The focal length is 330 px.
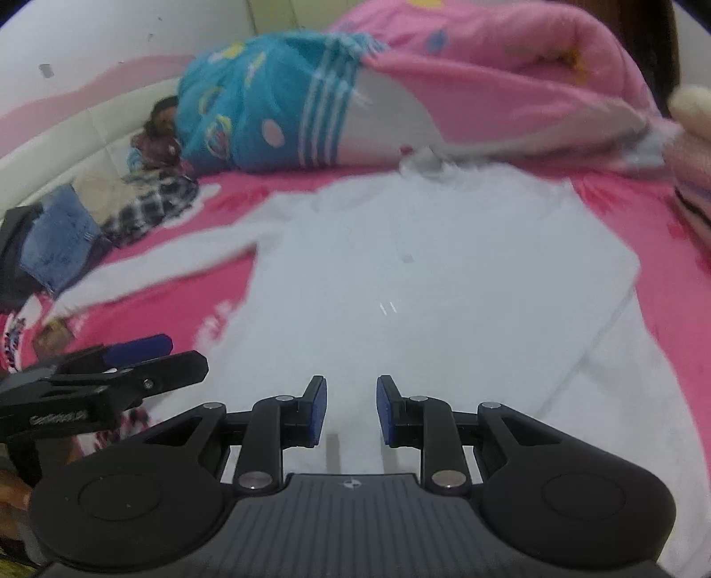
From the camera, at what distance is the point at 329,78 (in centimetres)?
44.0

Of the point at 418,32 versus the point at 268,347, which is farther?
the point at 418,32

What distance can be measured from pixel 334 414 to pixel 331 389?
0.061 feet

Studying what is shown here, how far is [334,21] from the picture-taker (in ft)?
4.845

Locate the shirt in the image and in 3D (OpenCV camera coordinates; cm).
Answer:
[422, 266], at (6.3, -3.6, 29.4)

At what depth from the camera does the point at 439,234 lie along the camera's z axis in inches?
13.27

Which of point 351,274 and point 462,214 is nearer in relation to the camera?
point 351,274

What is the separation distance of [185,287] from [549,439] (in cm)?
39.0

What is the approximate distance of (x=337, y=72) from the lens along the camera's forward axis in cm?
43.2

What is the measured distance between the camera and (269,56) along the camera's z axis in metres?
0.497

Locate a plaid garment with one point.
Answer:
(147, 205)

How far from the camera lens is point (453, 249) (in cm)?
31.0

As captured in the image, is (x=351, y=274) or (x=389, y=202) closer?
(x=351, y=274)

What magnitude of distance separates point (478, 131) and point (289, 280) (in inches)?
13.71

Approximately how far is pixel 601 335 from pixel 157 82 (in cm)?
172.0

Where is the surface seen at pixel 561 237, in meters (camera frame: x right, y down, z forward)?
(0.209, -0.069, 0.282)

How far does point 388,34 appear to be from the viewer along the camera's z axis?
52.8 cm

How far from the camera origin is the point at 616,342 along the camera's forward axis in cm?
17.2

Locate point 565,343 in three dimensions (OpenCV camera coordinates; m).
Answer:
(0.140, 0.024, 0.186)
